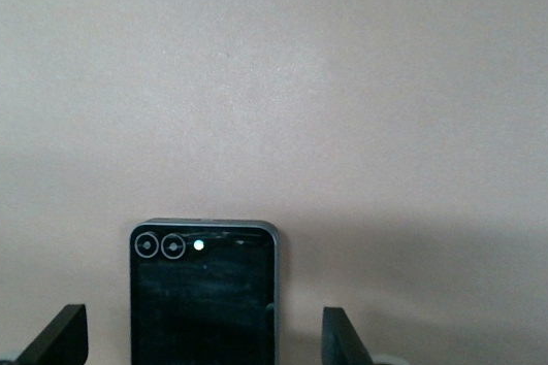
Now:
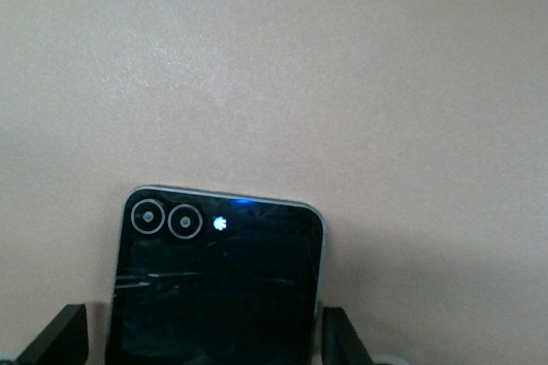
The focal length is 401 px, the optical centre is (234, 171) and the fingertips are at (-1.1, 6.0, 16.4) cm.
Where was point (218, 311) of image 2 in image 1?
[205, 310]
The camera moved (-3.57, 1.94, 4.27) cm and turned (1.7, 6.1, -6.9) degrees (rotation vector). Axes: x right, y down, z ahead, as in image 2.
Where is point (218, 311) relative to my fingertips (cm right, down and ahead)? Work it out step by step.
Match in image 1: (205, 310)
Lens distortion: small
Corrected for the turn = (205, 310) rotated by (-1.7, -6.1, 6.9) degrees = (143, 319)
Shift in x = 143 − 218 = -75 px
Pixels from centre = 143 − 234 = -91 px
Depth = (focal length × move right − pixels from centre × move ahead) ÷ shift = (401 × (-3.57) − (-91) × 4.27) ÷ (-75) = (-1431.57 − (-388.57)) ÷ (-75) = -1043 ÷ (-75) = 13.9 cm
Right of the camera = (x − centre x) × depth ÷ focal length = (218 − 234) × 13.9 ÷ 401 = -0.6 cm
Down from the camera = (y − centre y) × depth ÷ focal length = (311 − 171) × 13.9 ÷ 401 = 4.9 cm
From the fingertips = (right, down, depth) − fingertips = (-0.6, 4.9, 13.9) − (-1.1, 6.0, 16.4) = (0.5, -1.1, -2.5) cm
Would the fingertips close on that exact spot? maybe
